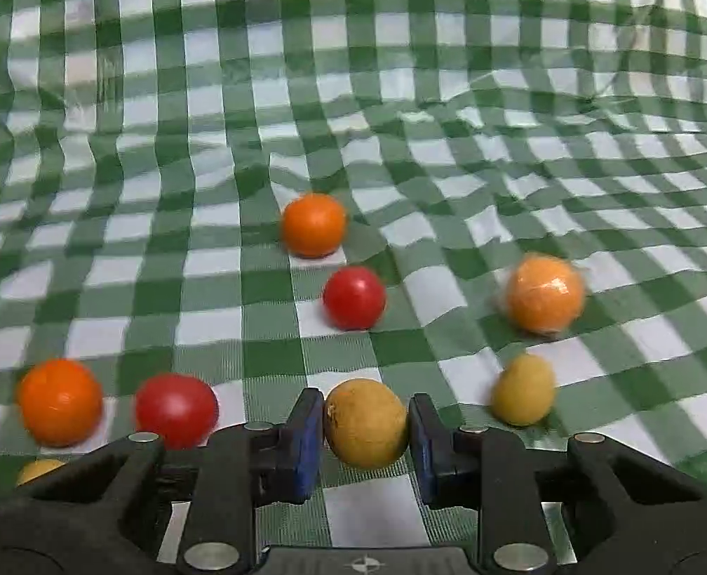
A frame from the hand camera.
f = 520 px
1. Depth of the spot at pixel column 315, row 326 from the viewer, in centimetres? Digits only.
24.9
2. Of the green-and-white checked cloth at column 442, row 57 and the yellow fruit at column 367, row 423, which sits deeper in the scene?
green-and-white checked cloth
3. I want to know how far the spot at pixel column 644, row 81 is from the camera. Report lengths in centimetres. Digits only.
49.5
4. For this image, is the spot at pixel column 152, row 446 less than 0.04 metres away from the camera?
no
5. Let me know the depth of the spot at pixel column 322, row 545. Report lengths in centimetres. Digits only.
15.6
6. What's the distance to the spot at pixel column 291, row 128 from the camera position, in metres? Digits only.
0.426
